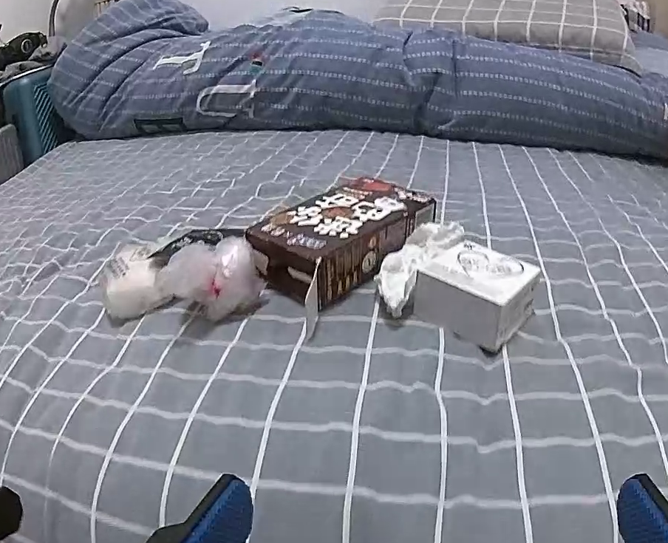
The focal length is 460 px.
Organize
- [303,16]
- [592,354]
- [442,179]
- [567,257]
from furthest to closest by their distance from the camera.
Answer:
1. [303,16]
2. [442,179]
3. [567,257]
4. [592,354]

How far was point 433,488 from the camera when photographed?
204mm

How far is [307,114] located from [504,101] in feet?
1.260

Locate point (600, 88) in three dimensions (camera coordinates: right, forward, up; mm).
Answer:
(495, 745, 393)

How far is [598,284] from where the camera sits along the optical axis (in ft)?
1.187

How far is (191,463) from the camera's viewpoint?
8.66 inches

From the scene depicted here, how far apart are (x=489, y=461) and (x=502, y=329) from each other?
0.344 ft

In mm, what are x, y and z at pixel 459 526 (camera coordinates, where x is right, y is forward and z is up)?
(57, 187, -121)

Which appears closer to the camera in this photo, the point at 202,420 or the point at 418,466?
the point at 418,466

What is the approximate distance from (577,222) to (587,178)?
9.45 inches

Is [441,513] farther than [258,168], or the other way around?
[258,168]

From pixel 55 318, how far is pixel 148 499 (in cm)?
23.4

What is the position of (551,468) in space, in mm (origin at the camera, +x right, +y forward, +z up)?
(113, 204, -103)

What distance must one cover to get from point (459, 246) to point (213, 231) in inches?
9.94

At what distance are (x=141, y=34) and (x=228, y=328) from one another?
3.570 feet

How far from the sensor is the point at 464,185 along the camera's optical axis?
607 millimetres

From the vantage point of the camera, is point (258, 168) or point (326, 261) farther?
point (258, 168)

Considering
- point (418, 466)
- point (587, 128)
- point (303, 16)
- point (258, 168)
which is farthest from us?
point (303, 16)

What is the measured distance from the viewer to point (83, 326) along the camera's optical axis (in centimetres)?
35.7

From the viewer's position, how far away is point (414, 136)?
2.855 feet

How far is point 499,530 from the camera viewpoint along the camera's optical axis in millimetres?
182

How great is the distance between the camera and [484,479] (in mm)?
205

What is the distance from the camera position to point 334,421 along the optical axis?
23.8 cm
